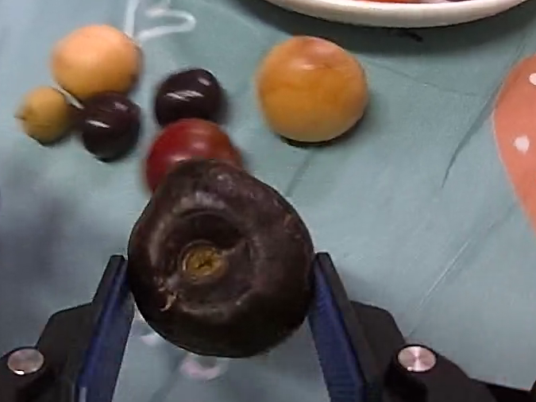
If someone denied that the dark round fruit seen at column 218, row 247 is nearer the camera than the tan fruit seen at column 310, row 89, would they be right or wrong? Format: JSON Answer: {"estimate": "wrong"}
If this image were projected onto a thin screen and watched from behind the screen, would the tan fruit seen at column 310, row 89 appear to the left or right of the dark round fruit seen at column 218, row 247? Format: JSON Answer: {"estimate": "left"}
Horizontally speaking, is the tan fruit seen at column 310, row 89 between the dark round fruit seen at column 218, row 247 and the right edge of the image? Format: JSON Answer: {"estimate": "yes"}
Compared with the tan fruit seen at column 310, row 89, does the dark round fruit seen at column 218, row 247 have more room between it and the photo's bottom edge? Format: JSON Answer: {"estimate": "no"}
